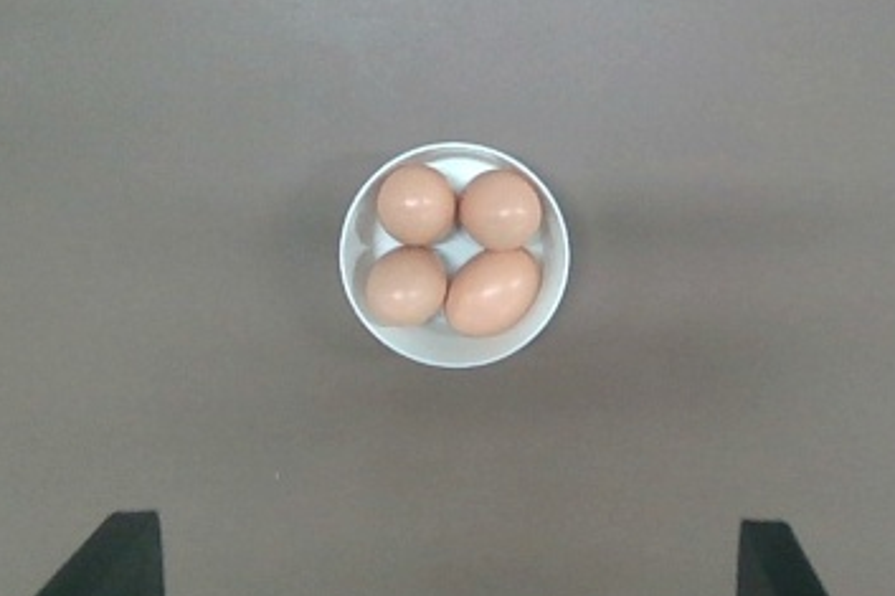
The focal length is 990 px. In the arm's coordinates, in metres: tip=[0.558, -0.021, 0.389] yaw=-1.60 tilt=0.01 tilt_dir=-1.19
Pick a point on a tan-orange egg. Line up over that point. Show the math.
Tan-orange egg: pixel (406, 282)
Spot straight below the gripper: (488, 229)
Gap right in the image ≈ -0.042 m
Gap up in the image ≈ -0.026 m
Image right, in the arm's axes = (cos(yaw), sin(yaw)) = (cos(-1.60), sin(-1.60)) = (-0.029, -1.000)
Image up, in the arm's axes = (-sin(yaw), cos(yaw)) = (1.000, -0.029)
Move = gap right × image right + gap up × image up = -0.042 × (-0.029, -1.000) + (-0.026) × (1.000, -0.029) = (-0.025, 0.043) m
Goal = tip + move = (0.558, -0.021) + (-0.025, 0.043) = (0.533, 0.022) m
Distance to move = √((-0.025)² + 0.043²) = 0.050 m
Already lined up (within 0.02 m)? 0.050 ≥ 0.02, so no
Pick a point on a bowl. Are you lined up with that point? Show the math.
Bowl: pixel (434, 346)
Spot straight below the gripper: (488, 229)
Gap right in the image ≈ -0.030 m
Gap up in the image ≈ -0.063 m
Image right, in the arm's axes = (cos(yaw), sin(yaw)) = (cos(-1.60), sin(-1.60)) = (-0.029, -1.000)
Image up, in the arm's axes = (-sin(yaw), cos(yaw)) = (1.000, -0.029)
Move = gap right × image right + gap up × image up = -0.030 × (-0.029, -1.000) + (-0.063) × (1.000, -0.029) = (-0.062, 0.032) m
Goal = tip + move = (0.558, -0.021) + (-0.062, 0.032) = (0.496, 0.011) m
Distance to move = √((-0.062)² + 0.032²) = 0.070 m
Lined up (within 0.02 m)? 0.070 ≥ 0.02, so no
